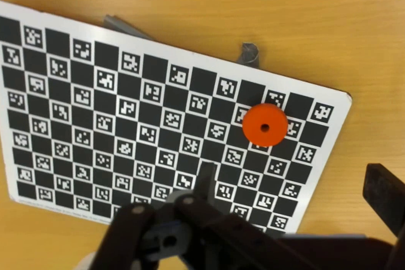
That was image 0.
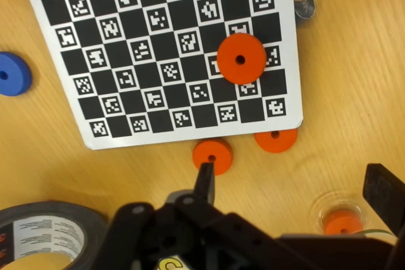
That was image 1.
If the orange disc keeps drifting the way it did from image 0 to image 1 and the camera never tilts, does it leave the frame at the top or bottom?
Top
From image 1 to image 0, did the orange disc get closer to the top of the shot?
No
